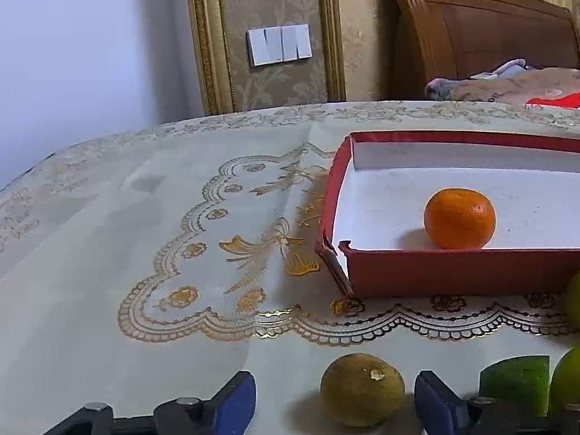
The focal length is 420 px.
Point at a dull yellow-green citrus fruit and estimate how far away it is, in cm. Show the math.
Location: (363, 389)
Endpoints: (320, 391), (405, 391)
Size in pixels = 405 − 320 = 85 px
Real size ≈ 3.1 cm
Distance from the camera = focal length × real size / size in pixels = 420 × 3.1 / 85 = 15.3 cm
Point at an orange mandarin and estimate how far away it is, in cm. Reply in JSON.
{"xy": [460, 218], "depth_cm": 23.1}
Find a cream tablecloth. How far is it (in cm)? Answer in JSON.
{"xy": [62, 256], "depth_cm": 28.1}
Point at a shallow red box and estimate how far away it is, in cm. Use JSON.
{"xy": [534, 270], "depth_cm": 19.4}
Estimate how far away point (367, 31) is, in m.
1.076
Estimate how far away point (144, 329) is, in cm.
21.0
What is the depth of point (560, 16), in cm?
177.0
